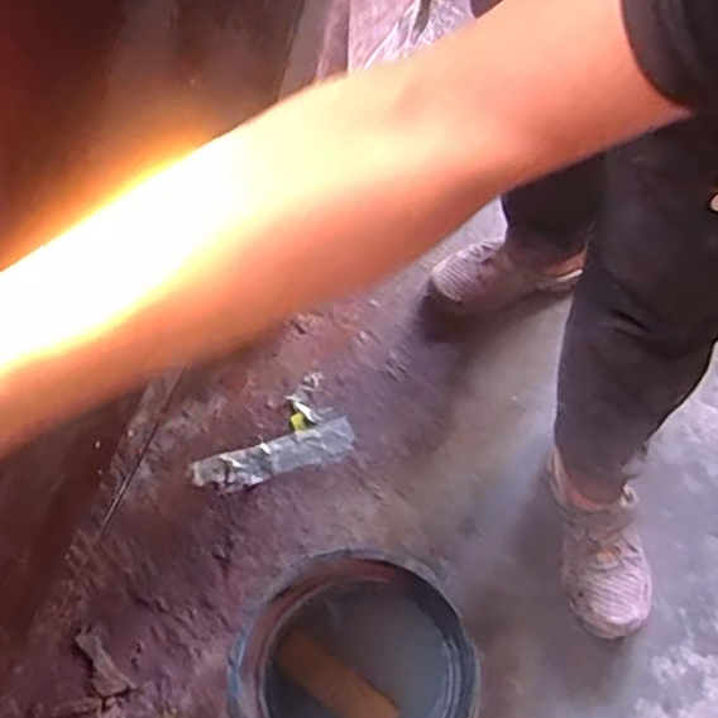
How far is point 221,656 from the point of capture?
99.4 cm

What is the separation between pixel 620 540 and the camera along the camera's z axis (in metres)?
0.974

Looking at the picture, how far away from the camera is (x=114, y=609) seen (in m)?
1.037

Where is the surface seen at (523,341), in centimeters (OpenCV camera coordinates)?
(26.3, -2.7, 120.3)

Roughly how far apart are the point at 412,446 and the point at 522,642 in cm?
32.5

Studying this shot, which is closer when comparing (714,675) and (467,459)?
(714,675)

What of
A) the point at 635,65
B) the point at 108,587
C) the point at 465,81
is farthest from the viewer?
the point at 108,587

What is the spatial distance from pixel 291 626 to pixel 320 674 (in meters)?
0.064

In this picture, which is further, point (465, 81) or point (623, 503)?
point (623, 503)

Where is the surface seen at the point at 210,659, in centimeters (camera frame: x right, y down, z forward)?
(-20.2, 40.9, 99.6)

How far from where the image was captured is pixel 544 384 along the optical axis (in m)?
1.157

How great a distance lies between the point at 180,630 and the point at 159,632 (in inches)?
1.14

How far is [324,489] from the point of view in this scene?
3.580 feet

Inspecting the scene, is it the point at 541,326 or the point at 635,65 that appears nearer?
the point at 635,65

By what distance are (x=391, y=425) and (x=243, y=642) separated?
466 millimetres

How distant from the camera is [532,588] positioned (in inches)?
39.66

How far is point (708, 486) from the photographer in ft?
3.560

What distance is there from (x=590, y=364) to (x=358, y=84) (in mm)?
640

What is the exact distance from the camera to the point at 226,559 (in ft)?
3.488

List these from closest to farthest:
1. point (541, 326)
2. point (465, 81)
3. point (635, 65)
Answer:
1. point (635, 65)
2. point (465, 81)
3. point (541, 326)

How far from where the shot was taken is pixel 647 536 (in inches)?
41.68

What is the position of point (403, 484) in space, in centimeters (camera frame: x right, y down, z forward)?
(6.7, 18.9, 111.2)

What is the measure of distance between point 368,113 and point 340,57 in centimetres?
61.1
